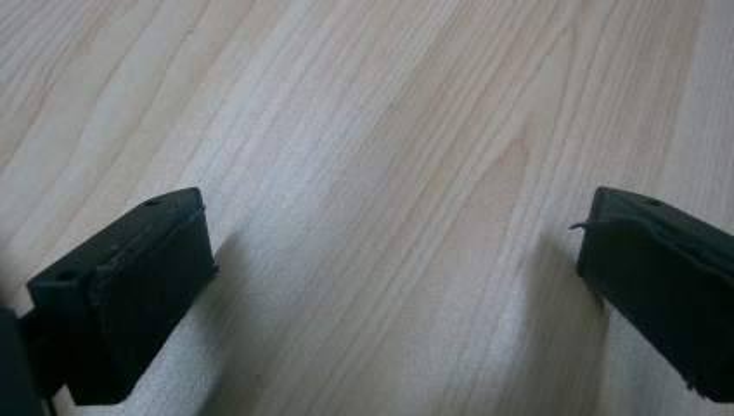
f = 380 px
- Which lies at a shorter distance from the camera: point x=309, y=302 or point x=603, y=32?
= point x=309, y=302
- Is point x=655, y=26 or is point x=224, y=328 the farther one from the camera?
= point x=655, y=26
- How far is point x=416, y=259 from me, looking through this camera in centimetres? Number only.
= 9.7
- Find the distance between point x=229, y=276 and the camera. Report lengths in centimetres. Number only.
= 9.5
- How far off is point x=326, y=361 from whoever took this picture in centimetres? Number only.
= 8.8
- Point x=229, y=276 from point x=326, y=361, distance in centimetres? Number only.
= 3.2
